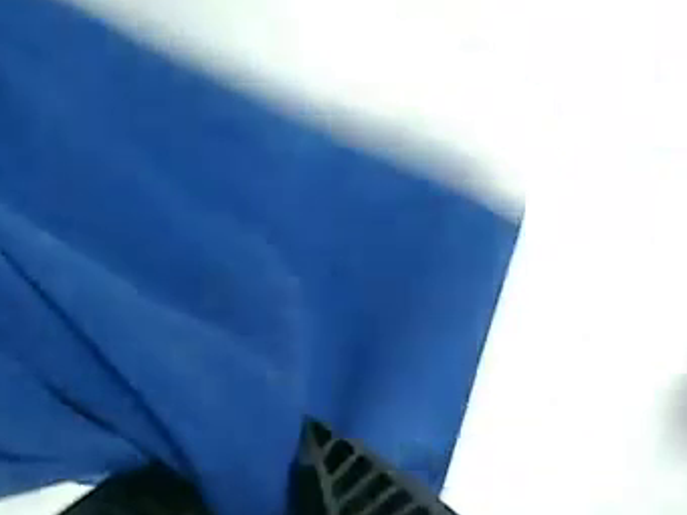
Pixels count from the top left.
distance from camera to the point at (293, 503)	5.0 inches
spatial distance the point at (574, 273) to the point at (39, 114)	4.2 inches
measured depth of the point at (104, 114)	6.5 inches
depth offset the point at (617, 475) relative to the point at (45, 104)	1.3 inches
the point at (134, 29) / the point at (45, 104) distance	0.8 inches
